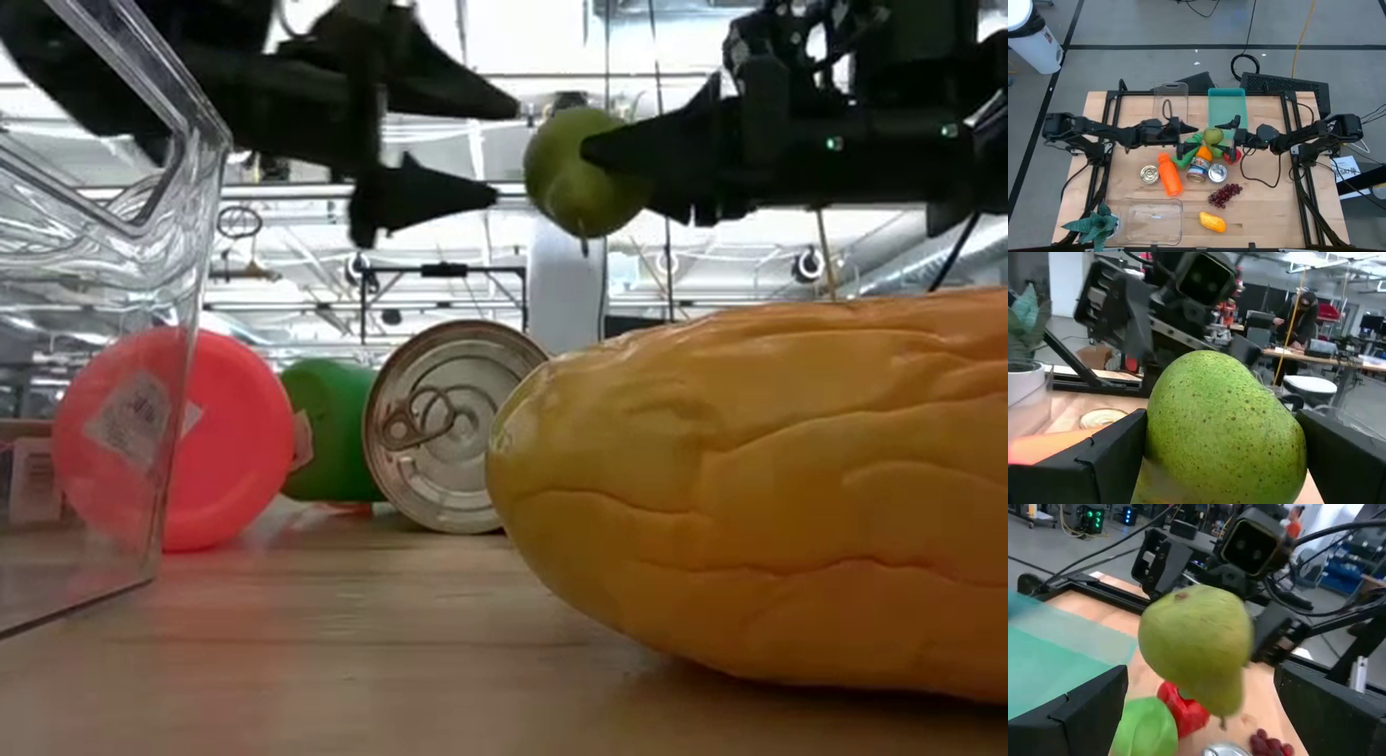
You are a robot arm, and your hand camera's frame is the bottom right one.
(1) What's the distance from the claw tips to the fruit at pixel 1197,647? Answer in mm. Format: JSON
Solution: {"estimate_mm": 19}
